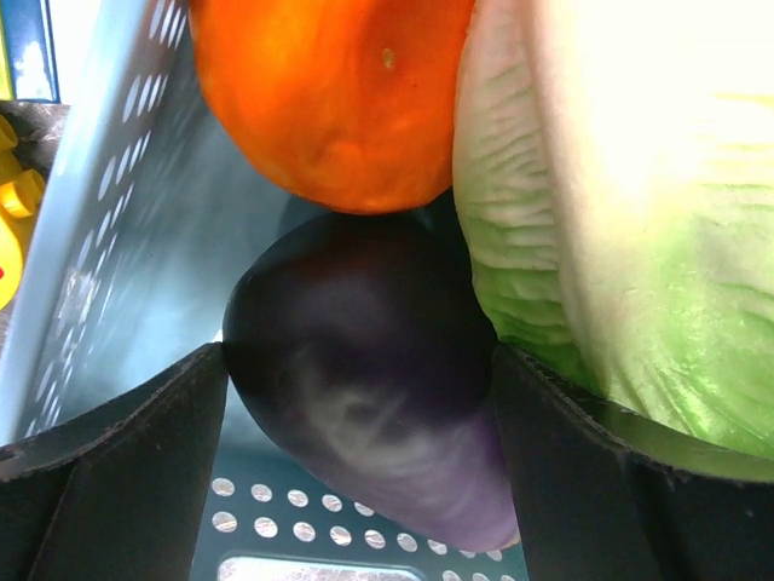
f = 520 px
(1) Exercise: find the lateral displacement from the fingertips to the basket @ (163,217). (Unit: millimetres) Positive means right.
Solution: -62
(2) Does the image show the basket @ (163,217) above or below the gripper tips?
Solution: above
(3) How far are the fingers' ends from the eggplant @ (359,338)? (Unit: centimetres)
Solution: 2.0
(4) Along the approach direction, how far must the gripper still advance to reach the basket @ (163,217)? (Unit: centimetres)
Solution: 4.4
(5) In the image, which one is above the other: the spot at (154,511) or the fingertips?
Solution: the fingertips
